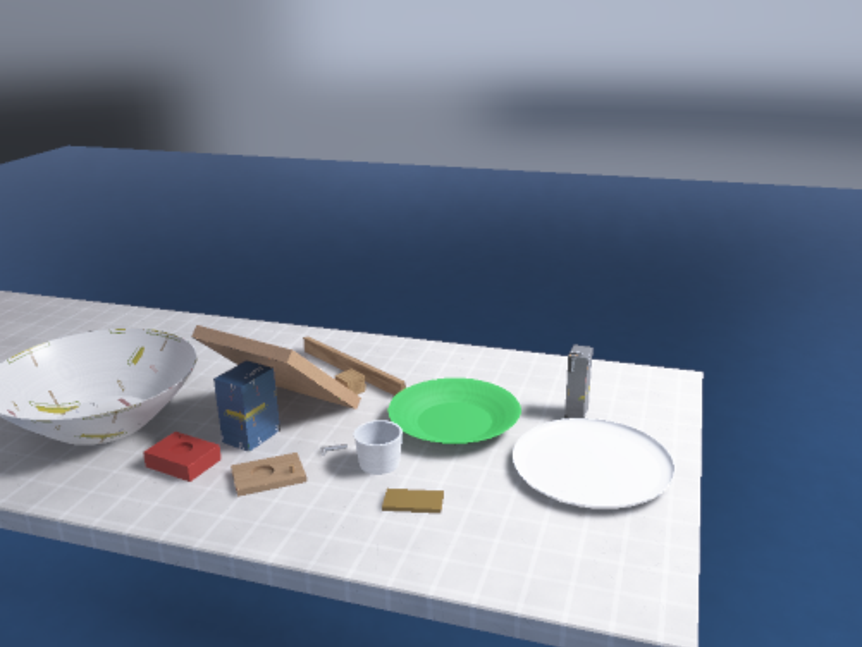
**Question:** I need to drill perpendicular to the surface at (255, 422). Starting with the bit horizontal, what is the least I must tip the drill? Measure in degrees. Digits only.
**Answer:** 0

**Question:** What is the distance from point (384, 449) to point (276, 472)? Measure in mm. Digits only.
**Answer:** 129

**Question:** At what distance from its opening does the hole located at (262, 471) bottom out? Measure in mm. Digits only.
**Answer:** 5

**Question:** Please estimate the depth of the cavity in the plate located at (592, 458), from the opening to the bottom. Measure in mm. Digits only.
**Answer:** 10

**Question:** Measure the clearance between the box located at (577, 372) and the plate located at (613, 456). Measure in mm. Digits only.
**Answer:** 15

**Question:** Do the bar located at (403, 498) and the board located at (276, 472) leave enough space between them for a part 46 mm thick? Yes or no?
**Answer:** yes

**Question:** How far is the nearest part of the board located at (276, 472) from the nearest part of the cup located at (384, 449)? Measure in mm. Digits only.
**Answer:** 64

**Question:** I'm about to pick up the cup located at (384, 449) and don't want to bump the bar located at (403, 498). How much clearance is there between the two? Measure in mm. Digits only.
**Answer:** 36

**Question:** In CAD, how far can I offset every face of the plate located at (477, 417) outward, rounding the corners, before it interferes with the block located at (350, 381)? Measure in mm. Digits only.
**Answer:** 67

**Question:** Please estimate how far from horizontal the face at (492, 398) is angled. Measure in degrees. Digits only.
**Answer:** 29

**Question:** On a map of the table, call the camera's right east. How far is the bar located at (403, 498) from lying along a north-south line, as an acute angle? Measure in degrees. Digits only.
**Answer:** 84

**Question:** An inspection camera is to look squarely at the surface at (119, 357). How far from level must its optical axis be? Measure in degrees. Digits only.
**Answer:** 43

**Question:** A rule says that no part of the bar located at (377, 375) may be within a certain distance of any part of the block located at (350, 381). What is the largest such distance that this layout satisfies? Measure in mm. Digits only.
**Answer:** 19

